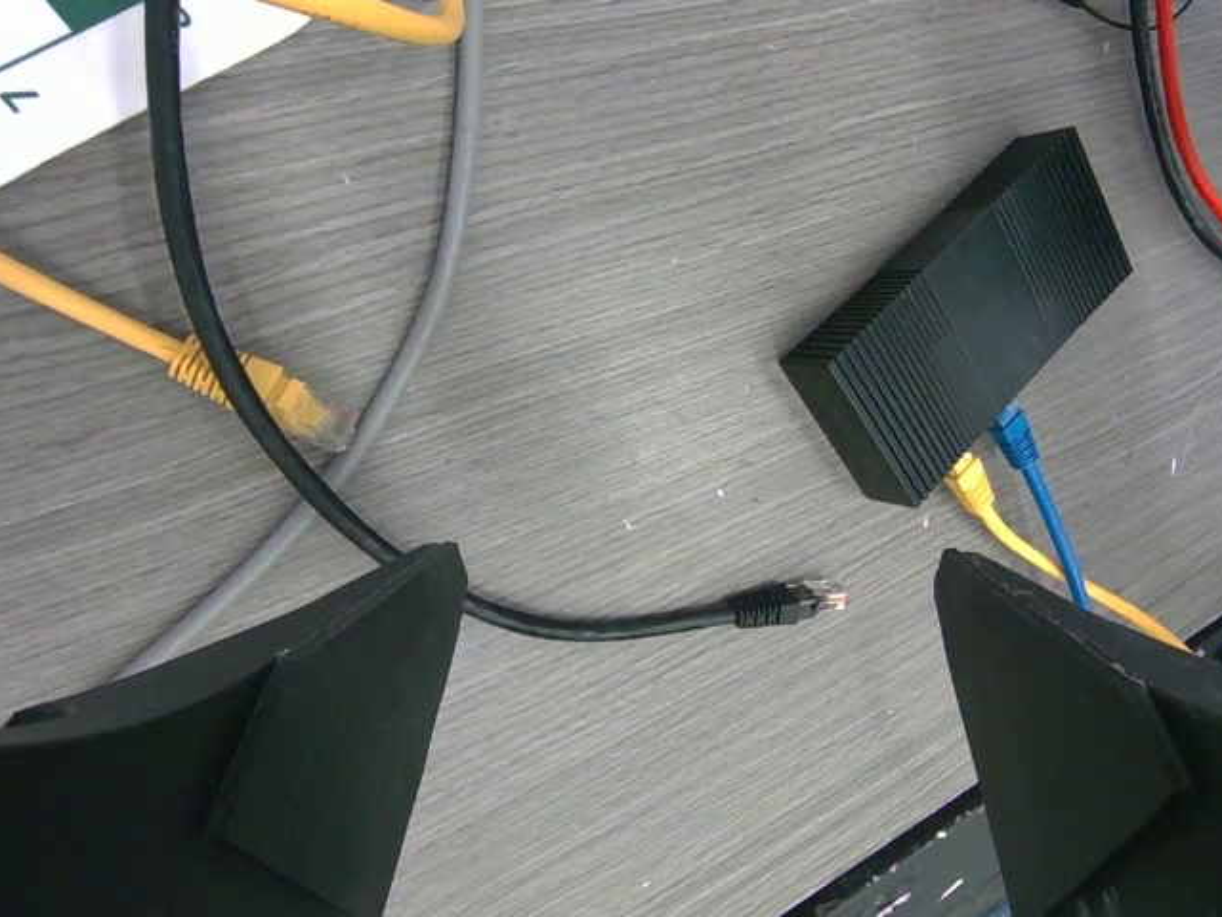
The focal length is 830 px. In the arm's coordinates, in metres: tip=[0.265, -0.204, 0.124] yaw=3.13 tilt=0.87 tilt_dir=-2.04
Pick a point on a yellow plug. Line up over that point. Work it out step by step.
Yellow plug: pixel (316, 421)
Going straight down, the gripper lands at: (523, 482)
Offset right in the picture ≈ -0.056 m
Offset up in the picture ≈ 0.021 m
Picture right, in the arm's axes = (cos(yaw), sin(yaw)) = (cos(3.13), sin(3.13)) = (-1.000, 0.012)
Picture up, in the arm's axes = (-sin(yaw), cos(yaw)) = (-0.012, -1.000)
Move = offset right × picture right + offset up × picture up = -0.056 × (-1.000, 0.012) + 0.021 × (-0.012, -1.000) = (0.056, -0.022) m
Goal = tip + move = (0.265, -0.204) + (0.056, -0.022) = (0.321, -0.226) m
Length of the move = √(0.056² + (-0.022)²) = 0.060 m
Lined up before the move (within 0.02 m)? 0.060 ≥ 0.02, so no
